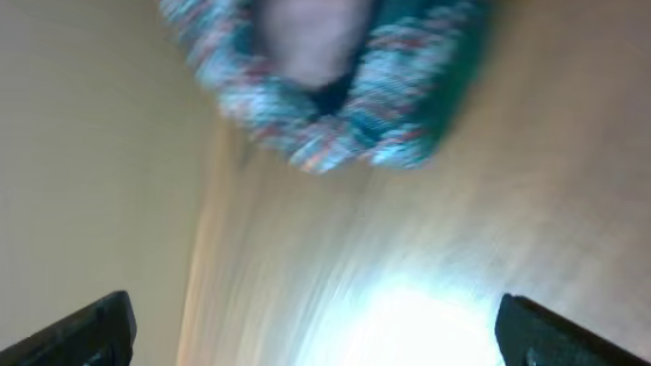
deeper of the point at (367, 258) and the point at (298, 258): point at (298, 258)
the point at (622, 262) ↔ the point at (443, 44) distance (cm): 18.3
the point at (115, 134) distance from lens (cm): 40.7
the point at (443, 44) or the point at (271, 18) in front: point at (443, 44)
